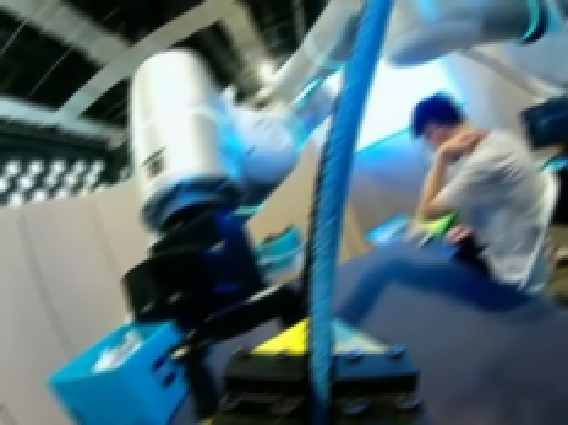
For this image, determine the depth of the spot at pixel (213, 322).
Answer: ~0.2 m
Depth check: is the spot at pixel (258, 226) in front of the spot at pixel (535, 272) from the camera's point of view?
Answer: no
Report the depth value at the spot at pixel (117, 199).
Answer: ~2.4 m
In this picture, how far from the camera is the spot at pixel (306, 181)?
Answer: ~2.4 m
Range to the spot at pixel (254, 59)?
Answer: ~5.7 m
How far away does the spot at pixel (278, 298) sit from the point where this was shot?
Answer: ~0.2 m
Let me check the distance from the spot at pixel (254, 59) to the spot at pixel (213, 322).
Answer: ~6.5 m
